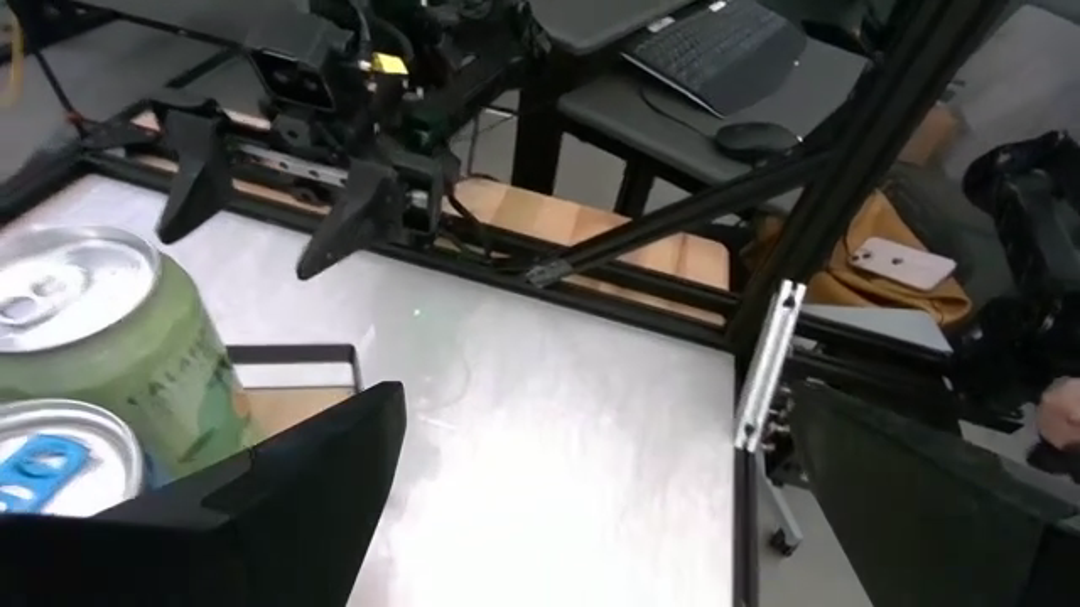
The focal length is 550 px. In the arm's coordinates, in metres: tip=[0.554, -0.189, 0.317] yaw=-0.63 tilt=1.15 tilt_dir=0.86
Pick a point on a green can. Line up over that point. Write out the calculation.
Green can: pixel (110, 343)
Where the gripper would land: below the picture
Gap right in the picture ≈ -0.132 m
Gap up in the picture ≈ 0.042 m
Picture right, in the arm's axes = (cos(yaw), sin(yaw)) = (cos(-0.63), sin(-0.63)) = (0.808, -0.589)
Picture up, in the arm's axes = (-sin(yaw), cos(yaw)) = (0.589, 0.808)
Move = gap right × picture right + gap up × picture up = -0.132 × (0.808, -0.589) + 0.042 × (0.589, 0.808) = (-0.082, 0.112) m
Target = tip + move = (0.554, -0.189) + (-0.082, 0.112) = (0.472, -0.077) m
Length of the move = √((-0.082)² + 0.112²) = 0.139 m
Lined up already (within 0.02 m)? 0.139 ≥ 0.02, so no
